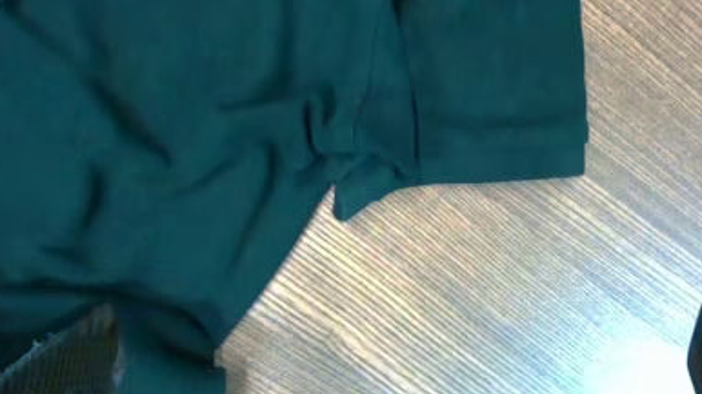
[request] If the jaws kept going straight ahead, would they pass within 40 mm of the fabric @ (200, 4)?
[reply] No
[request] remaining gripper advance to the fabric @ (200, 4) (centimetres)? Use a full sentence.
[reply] The gripper's remaining advance to be level with the fabric @ (200, 4) is 16.8 cm.
